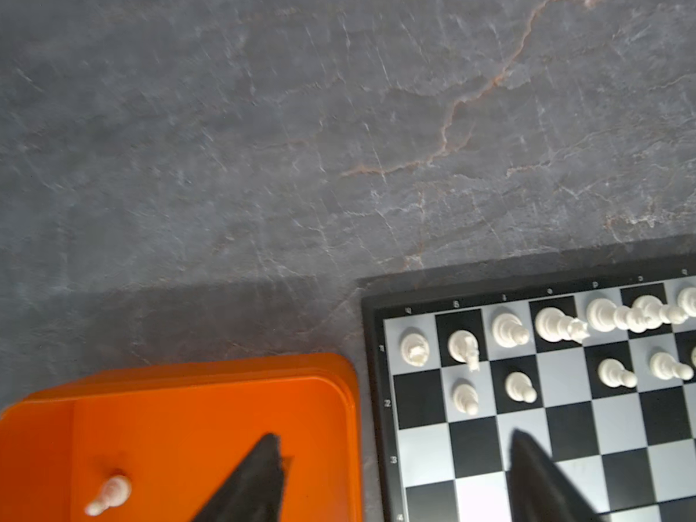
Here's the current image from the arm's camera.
From the camera's view, compared with the orange tray seen at (167, 426), is the board seen at (681, 457) right or left? -> right
Along the gripper's pointing axis, does a displacement of 200 millimeters leave the fingertips short of the plane level with the board seen at (681, 457)? (Y/N) -> N
Approaching the board seen at (681, 457): gripper down or up in the image? -> down
